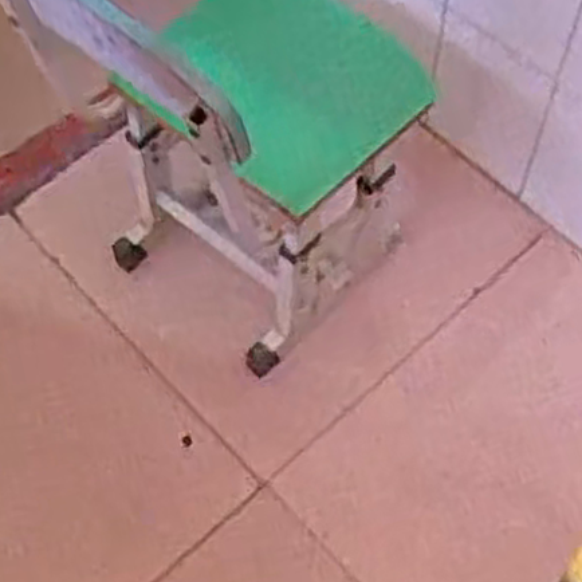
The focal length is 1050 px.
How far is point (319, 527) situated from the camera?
1.362m

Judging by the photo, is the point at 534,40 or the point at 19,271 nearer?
the point at 534,40

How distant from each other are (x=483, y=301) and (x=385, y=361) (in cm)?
16.2

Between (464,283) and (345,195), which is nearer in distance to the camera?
(345,195)

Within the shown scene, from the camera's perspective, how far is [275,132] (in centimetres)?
113.5

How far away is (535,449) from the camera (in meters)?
1.410

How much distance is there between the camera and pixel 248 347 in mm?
1457

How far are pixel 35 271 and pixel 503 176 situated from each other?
0.737 m

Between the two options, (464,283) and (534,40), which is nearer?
(534,40)

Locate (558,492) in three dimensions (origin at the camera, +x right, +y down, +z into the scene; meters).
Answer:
(0.348, 0.262, 1.378)

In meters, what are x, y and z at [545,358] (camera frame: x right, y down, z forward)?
(0.353, 0.094, 1.461)

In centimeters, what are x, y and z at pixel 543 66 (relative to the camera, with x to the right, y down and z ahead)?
(32.9, -29.2, 135.6)

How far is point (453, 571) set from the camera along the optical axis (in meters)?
1.358

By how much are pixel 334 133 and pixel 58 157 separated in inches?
23.78

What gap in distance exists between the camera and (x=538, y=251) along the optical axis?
4.964 ft

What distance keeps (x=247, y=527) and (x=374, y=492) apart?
0.173 m

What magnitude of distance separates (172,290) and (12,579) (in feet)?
1.472

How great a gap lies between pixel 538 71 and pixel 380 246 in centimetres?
32.0

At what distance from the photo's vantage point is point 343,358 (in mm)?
1490

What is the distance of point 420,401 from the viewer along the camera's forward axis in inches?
56.48

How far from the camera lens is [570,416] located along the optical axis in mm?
1427
